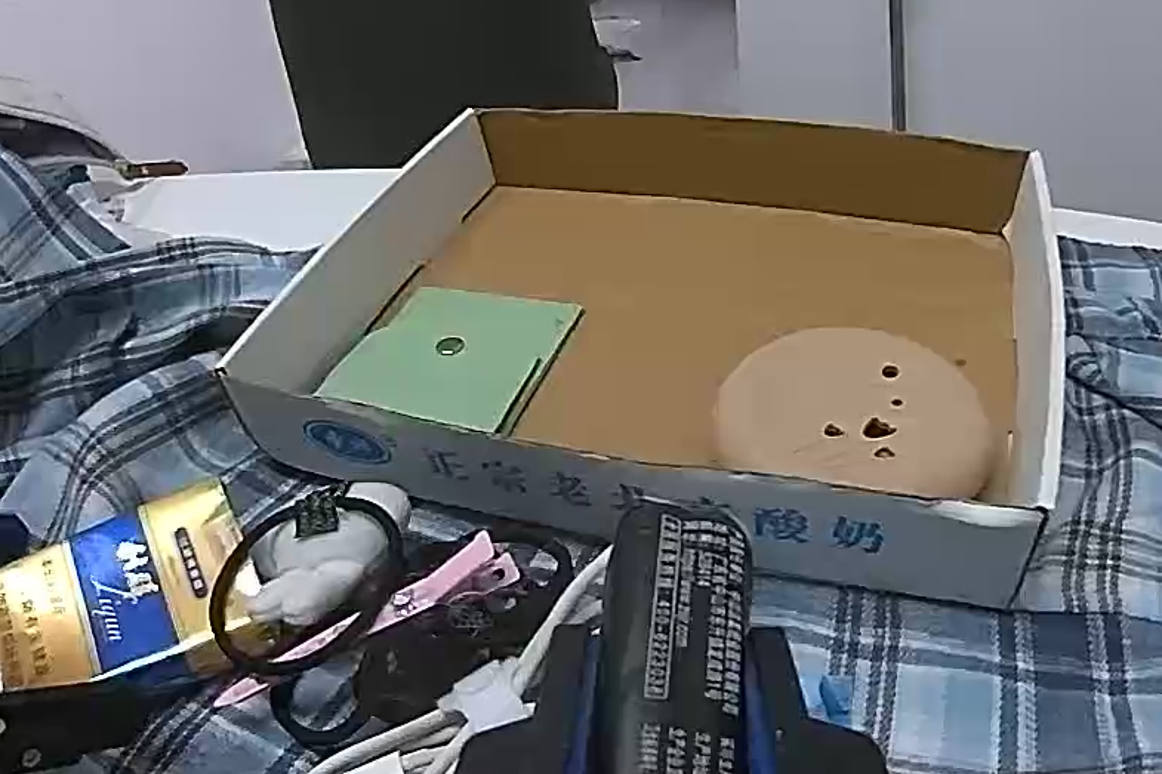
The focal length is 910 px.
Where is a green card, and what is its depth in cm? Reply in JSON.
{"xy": [455, 355], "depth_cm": 30.5}
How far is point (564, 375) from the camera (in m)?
0.302
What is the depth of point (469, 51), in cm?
101.0
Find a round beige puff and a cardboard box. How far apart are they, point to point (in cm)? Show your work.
Round beige puff: at (825, 401), depth ~ 25.9 cm
Cardboard box: at (694, 241), depth ~ 35.3 cm
Gap across the image ~ 7.2 cm
Depth gap = 35.3 - 25.9 = 9.4 cm
Total distance = sqrt(gap across the image**2 + depth gap**2) = sqrt(7.2**2 + 9.4**2) = 11.8 cm
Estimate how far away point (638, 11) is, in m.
3.232
